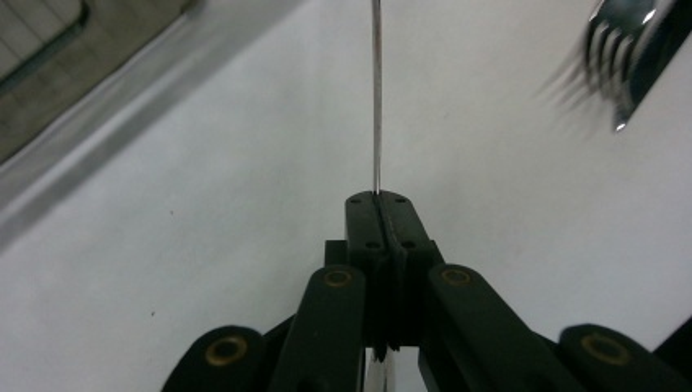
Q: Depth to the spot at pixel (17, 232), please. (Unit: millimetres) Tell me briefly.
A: About 133 mm.
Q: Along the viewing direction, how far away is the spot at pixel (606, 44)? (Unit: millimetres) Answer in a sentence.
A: The camera is 152 mm from the spot at pixel (606, 44).
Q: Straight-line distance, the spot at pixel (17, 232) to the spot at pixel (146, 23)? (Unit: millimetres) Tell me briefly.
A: Close to 93 mm.
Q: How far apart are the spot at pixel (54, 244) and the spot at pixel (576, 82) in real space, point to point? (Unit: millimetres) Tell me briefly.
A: approx 224 mm
